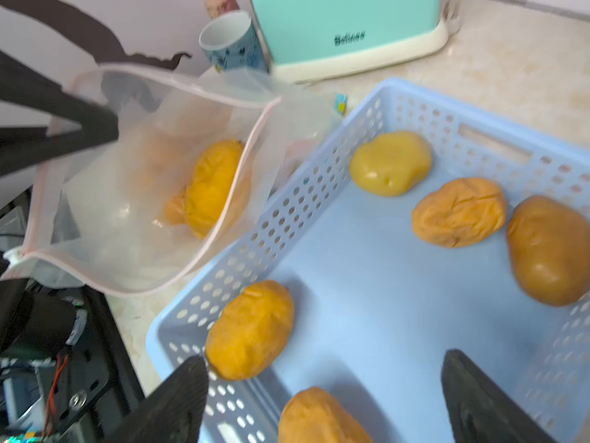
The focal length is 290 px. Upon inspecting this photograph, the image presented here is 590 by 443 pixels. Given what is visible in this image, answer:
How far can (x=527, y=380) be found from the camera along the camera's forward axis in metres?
0.215

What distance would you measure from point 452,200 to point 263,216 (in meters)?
0.176

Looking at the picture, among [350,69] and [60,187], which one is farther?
[350,69]

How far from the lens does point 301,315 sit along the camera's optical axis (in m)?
0.307

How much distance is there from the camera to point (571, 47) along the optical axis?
1.111 feet

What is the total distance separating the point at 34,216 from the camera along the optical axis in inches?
7.59

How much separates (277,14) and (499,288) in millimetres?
402

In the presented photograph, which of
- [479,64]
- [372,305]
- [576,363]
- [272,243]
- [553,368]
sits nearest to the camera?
[576,363]

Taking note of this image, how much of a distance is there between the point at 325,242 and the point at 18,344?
1.036 feet

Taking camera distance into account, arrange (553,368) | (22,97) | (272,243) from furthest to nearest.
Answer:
(272,243) > (553,368) > (22,97)

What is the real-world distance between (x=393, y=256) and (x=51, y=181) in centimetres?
27.6

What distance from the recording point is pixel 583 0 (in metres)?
0.365

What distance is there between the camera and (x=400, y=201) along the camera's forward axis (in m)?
0.320

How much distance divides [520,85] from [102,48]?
0.648 meters

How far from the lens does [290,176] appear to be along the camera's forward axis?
299 mm

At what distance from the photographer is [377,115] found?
318 mm

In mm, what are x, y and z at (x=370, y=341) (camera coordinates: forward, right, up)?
(275, 73, -105)

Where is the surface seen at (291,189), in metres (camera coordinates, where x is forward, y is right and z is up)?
(0.290, -0.002, 0.031)

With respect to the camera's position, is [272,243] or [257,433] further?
[272,243]

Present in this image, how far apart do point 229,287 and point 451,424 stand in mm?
243

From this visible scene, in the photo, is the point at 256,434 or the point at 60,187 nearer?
the point at 60,187

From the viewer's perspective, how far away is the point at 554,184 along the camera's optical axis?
23.0 centimetres

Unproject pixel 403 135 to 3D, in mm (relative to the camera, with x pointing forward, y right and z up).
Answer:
(305, 120, 89)
